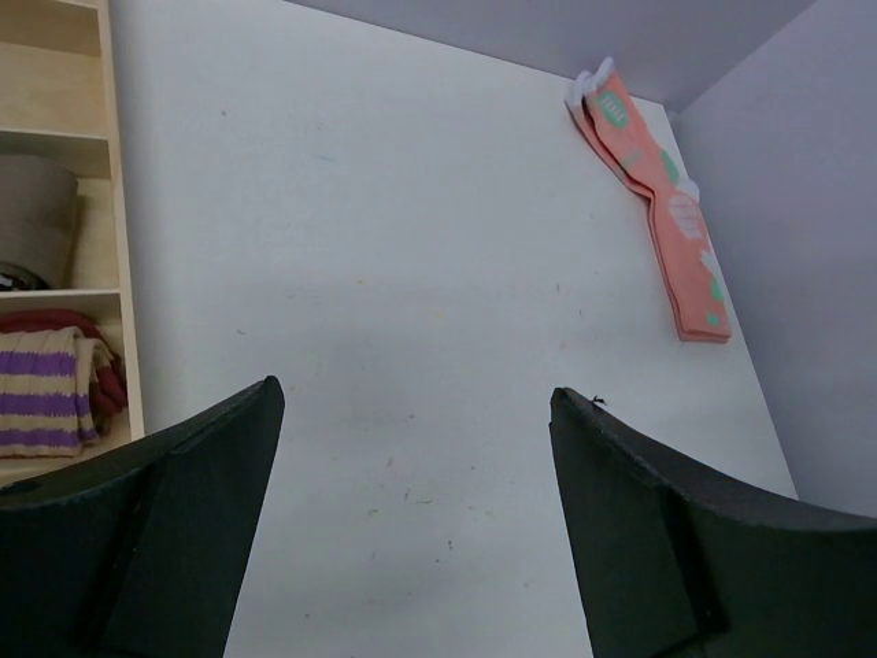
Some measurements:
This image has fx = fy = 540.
Camera view: the pale wooden compartment tray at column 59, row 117 left or right of the gripper? Answer: With respect to the fingers, the pale wooden compartment tray is located on the left.
How far is the pale wooden compartment tray beyond where the jaws currently end, along the gripper axis? Answer: The forward distance from the fingertips along the gripper's pointing direction to the pale wooden compartment tray is 27.9 centimetres.
